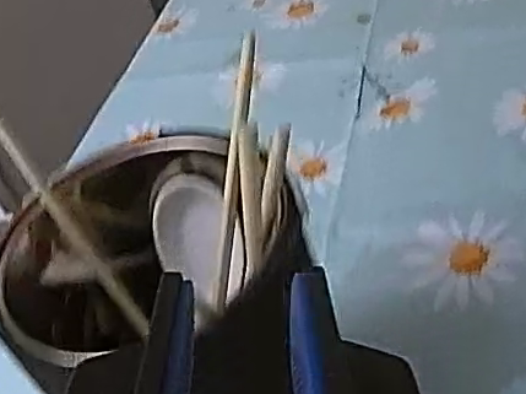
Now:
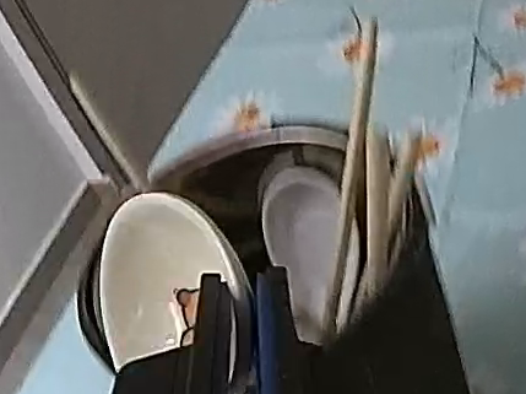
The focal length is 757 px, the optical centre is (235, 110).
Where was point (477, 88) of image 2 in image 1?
[364, 113]
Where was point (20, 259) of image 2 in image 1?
out of view
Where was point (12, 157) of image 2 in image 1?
out of view
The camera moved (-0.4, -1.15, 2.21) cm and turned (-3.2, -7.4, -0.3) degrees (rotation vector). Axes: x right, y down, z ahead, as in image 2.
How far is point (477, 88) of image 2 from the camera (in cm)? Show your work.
Match in image 1: (364, 113)
Lens distortion: too large to triangulate
Estimated depth ≈ 48.1 cm
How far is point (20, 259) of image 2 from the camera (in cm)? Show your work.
Match in image 1: out of view, so can't triangulate
Estimated depth ≈ 184.3 cm
